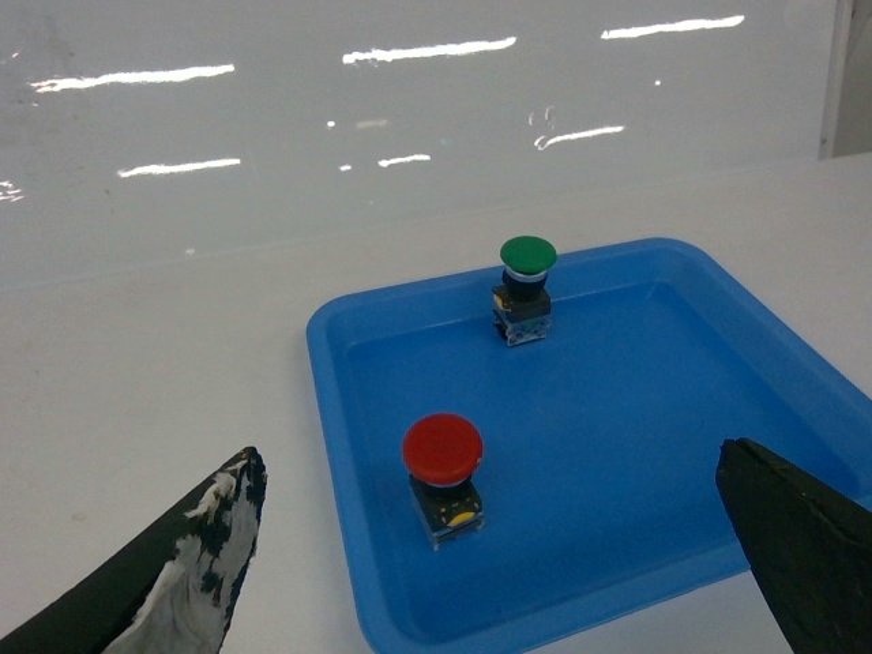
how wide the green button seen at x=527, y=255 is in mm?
38 mm
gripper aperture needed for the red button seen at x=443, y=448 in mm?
36 mm
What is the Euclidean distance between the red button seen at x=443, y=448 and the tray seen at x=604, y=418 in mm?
151 mm
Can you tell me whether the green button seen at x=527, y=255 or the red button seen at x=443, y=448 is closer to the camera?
the red button
